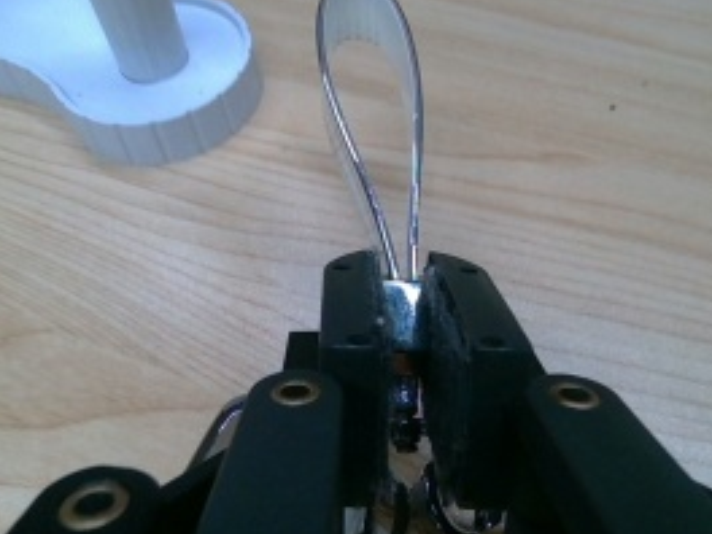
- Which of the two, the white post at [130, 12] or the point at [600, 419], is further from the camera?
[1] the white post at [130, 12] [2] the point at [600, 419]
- 1
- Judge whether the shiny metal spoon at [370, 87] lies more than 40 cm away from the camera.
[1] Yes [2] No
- 2
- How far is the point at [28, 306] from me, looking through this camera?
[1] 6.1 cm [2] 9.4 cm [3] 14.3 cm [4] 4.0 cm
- 3
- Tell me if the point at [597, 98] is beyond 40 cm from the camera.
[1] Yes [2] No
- 2
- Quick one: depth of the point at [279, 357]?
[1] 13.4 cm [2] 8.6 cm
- 1
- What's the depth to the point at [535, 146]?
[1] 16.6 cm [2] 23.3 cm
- 1
